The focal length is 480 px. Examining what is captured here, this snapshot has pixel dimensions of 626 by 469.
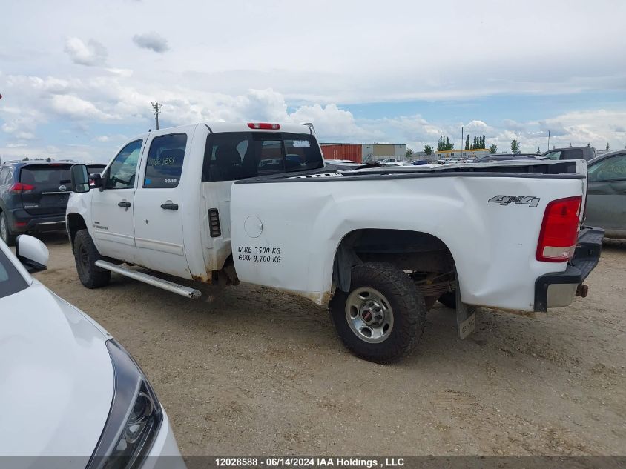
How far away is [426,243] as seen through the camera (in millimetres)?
3738

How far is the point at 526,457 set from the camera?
9.07 ft

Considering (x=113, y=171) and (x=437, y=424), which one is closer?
(x=437, y=424)

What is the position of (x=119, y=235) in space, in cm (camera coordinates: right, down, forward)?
(-230, 2, 570)

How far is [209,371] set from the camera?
393 centimetres

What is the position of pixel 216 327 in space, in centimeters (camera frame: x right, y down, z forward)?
(-99, 97, 494)

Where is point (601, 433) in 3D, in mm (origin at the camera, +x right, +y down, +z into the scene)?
(1792, 1241, 2967)

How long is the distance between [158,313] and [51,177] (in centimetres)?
612

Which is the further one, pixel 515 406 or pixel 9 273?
pixel 515 406

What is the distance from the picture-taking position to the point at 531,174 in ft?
10.1

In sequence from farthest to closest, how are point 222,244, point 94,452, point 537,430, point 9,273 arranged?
point 222,244 → point 537,430 → point 9,273 → point 94,452

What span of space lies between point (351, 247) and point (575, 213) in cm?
168

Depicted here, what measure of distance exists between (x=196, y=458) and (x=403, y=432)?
4.18 ft

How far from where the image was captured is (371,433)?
3011mm

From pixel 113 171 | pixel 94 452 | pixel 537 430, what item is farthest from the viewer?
pixel 113 171

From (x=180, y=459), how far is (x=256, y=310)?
3.50 metres

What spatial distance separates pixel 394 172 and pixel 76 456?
10.9 ft

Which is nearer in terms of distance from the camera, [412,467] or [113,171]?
[412,467]

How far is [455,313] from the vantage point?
5.20 m

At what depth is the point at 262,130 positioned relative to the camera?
5.12m

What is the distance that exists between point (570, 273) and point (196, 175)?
3.22m

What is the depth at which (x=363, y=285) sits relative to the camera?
150 inches

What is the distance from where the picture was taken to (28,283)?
2.50 m
